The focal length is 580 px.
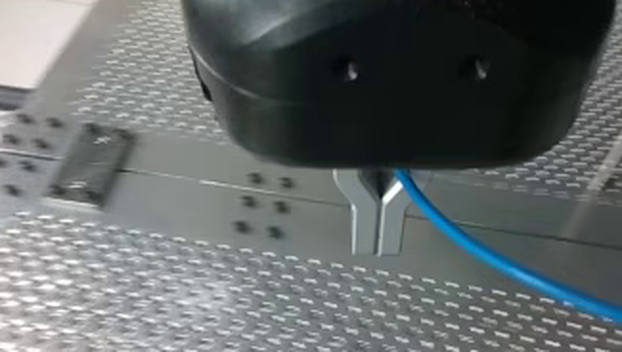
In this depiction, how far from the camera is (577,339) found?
457 millimetres

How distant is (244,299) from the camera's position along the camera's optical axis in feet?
1.559

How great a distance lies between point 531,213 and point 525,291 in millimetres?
91

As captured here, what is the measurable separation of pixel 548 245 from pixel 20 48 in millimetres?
1725

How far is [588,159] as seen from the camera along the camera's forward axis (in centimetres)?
59.6

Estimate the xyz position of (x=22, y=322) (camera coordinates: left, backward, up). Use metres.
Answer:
(0.224, -0.457, -0.114)

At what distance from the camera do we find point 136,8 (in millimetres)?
743

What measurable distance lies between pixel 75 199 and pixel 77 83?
170mm

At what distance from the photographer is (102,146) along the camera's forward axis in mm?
579

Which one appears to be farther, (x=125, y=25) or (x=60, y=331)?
(x=125, y=25)

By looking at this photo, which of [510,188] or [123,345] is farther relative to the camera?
[510,188]

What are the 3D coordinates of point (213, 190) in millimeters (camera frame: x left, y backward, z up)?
(92, -553, -14)

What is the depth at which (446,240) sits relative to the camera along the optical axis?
0.522 metres

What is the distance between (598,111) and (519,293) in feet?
0.911

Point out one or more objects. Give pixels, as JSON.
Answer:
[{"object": "rounded black shell", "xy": [393, 56]}]

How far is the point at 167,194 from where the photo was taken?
54.8 centimetres

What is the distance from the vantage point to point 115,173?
22.10 inches

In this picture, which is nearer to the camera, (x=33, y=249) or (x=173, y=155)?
(x=33, y=249)
